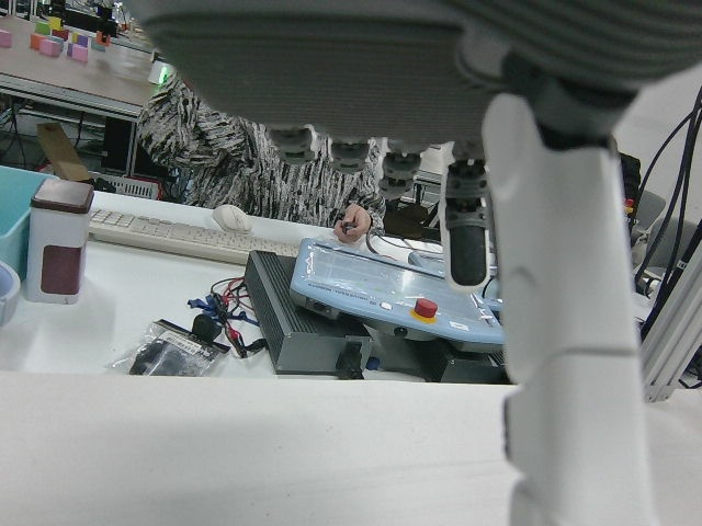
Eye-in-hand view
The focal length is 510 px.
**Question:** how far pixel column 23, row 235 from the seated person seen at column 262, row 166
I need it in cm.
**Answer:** About 70.3 cm

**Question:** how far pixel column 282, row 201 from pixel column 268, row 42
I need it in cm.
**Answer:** About 123.2 cm

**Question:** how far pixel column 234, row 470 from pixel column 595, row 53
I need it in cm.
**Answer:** About 37.3 cm

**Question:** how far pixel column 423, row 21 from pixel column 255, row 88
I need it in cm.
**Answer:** About 3.1 cm

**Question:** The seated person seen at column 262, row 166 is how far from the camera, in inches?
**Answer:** About 48.9 in

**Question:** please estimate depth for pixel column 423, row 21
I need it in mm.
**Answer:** About 72 mm

